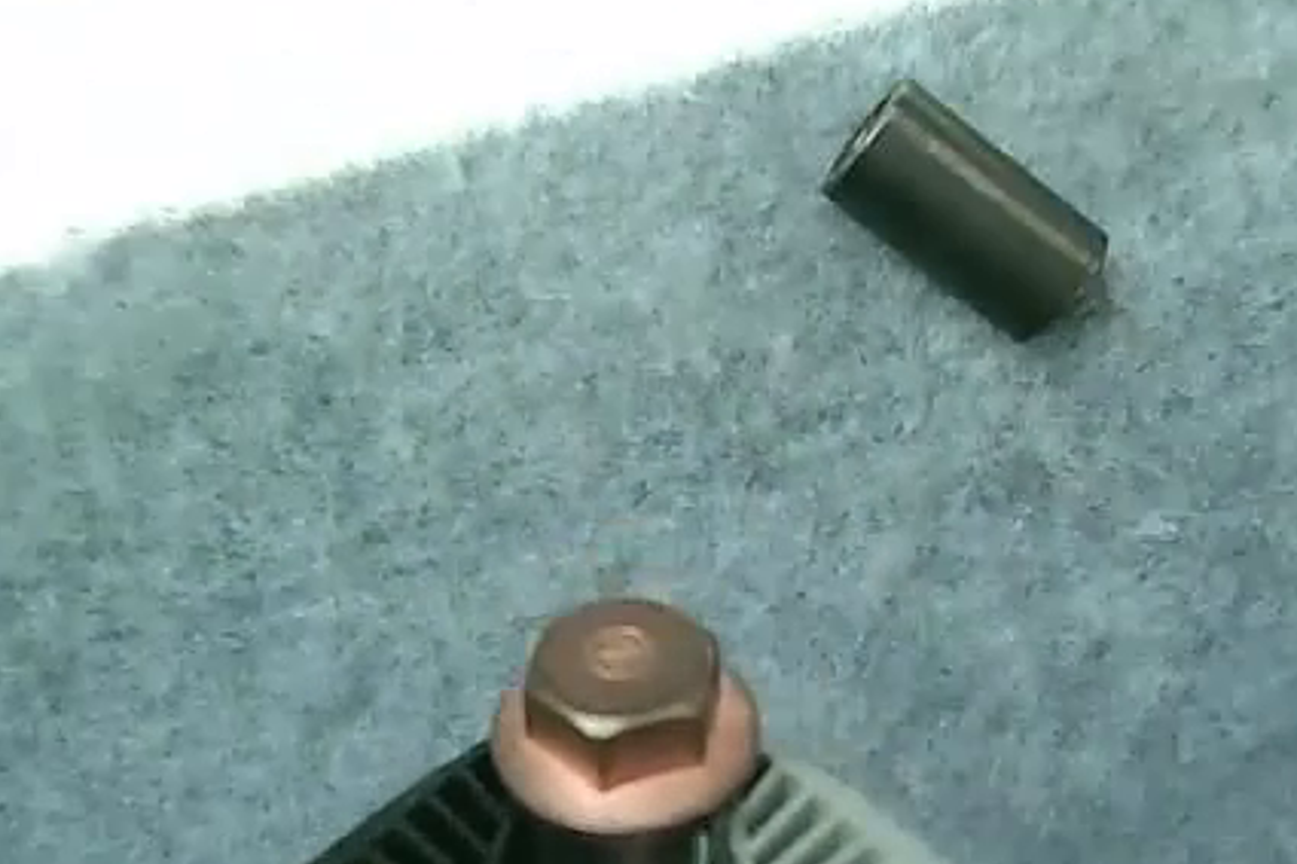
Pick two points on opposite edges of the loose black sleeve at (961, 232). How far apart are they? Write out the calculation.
True size ≈ 1.7 cm
Endpoints: (929, 274), (1015, 163)
Size in the image = √((1015 − 929)² + (274 − 163)²) = 140 px
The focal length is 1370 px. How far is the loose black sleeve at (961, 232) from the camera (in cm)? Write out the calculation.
Depth = focal length × true size ÷ size in the image = 1370 × 1.7 ÷ 140 = 16.6 cm
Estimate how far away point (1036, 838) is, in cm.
21.4
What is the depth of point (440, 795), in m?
0.12
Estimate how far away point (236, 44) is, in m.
0.19
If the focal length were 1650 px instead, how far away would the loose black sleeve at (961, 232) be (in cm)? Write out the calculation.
Depth = focal length × true size ÷ size in the image = 1650 × 1.7 ÷ 140 = 20.0 cm
